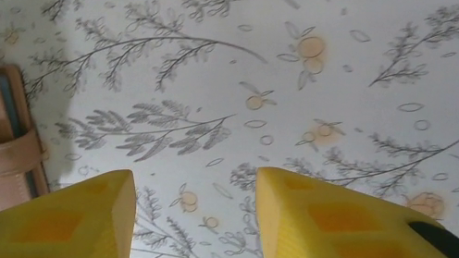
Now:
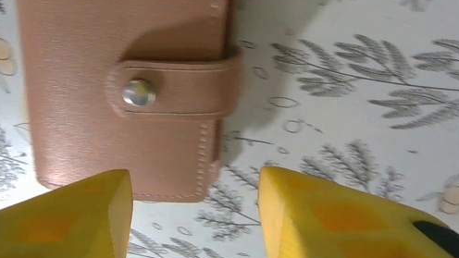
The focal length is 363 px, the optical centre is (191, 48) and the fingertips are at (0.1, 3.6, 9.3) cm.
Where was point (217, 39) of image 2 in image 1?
[7, 129]
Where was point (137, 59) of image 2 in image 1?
out of view
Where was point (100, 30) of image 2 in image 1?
out of view
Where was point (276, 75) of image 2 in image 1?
[64, 141]
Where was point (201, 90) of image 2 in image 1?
[2, 159]
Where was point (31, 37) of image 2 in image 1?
out of view
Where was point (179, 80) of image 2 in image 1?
out of view
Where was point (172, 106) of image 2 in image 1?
out of view
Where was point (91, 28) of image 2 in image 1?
out of view
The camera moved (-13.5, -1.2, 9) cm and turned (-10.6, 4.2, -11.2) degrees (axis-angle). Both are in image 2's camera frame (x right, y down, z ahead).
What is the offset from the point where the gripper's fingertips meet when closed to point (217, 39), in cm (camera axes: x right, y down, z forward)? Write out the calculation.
Same point in image 1: (7, 129)
Lens distortion: small
Corrected for the turn = (7, 129) rotated by (10.6, -4.2, 11.2) degrees = (-31, 22)
Disparity in x = -31 - 217 = -248 px
Pixels from centre = -31 - 191 = -222 px
Depth = (focal length × move right - pixels from centre × move ahead) / disparity = (363 × (-13.5) - (-222) × 9) / (-248) = (-4900.5 - (-1998)) / (-248) = -2902.5 / (-248) = 11.7 cm
Right of the camera = (x - centre x) × depth / focal length = (217 - 191) × 11.7 / 363 = 0.8 cm
Down from the camera = (y - centre y) × depth / focal length = (39 - 48) × 11.7 / 363 = -0.3 cm
From the fingertips = (right, down, depth) - fingertips = (0.8, -0.3, 11.7) - (0.1, 3.6, 9.3) = (0.7, -3.9, 2.4) cm
Between the fingers? no
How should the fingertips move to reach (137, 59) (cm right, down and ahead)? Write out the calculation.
Same point in image 1: out of view, so can't triangulate
Estimated depth ≈ 11.6 cm
Right of the camera = (x - centre x) × depth / focal length = (137 - 191) × 11.6 / 363 = -1.7 cm
Down from the camera = (y - centre y) × depth / focal length = (59 - 48) × 11.6 / 363 = 0.4 cm
From the fingertips = (right, down, depth) - fingertips = (-1.7, 0.4, 11.6) - (0.1, 3.6, 9.3) = (-1.8, -3.2, 2.3) cm
Between the fingers? no
